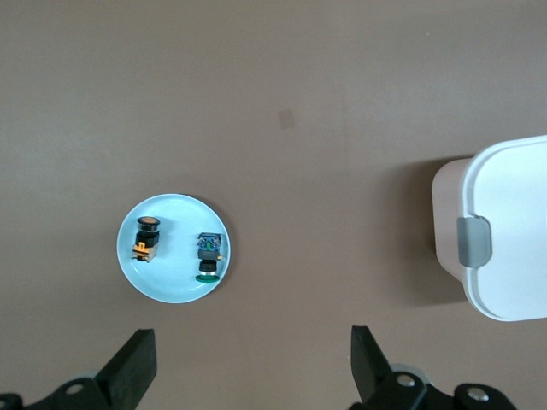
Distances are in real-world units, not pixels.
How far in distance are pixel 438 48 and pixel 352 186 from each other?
259 mm

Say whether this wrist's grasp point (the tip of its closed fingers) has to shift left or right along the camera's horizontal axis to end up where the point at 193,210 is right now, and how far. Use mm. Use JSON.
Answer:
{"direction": "left", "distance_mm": 127}

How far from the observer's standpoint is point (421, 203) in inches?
22.07

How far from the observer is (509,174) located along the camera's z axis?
0.416 meters

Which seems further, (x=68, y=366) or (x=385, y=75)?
(x=68, y=366)

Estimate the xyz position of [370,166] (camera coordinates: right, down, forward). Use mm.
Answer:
(157, -71, 550)

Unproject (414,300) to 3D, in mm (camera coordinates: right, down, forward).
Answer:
(246, 162, 585)

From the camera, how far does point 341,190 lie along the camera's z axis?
55.4cm

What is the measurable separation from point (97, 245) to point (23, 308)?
0.176 m

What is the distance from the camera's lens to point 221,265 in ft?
1.820

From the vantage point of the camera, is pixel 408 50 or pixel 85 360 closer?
pixel 408 50

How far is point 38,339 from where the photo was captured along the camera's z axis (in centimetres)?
57.8

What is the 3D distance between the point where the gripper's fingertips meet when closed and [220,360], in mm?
484

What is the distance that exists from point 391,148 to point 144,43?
16.93 inches

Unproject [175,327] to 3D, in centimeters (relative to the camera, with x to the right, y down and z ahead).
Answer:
(-17.7, 21.0, 58.1)

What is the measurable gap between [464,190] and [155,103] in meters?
0.469

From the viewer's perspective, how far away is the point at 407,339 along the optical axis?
1.950 feet

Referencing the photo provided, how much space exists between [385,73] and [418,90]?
62 mm

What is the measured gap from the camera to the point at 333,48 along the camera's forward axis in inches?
20.57

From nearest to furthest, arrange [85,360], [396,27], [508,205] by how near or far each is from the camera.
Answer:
[508,205], [396,27], [85,360]

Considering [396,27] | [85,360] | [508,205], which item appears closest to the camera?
[508,205]

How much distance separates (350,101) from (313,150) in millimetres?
100

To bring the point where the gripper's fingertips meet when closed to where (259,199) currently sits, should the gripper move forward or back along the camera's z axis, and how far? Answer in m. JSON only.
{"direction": "forward", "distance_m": 0.389}

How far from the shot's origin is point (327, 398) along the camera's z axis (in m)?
0.607

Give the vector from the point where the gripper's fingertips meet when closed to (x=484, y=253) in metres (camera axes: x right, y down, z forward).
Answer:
(0.279, -0.005, 0.261)

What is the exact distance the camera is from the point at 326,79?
52.9 cm

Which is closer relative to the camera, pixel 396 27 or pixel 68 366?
pixel 396 27
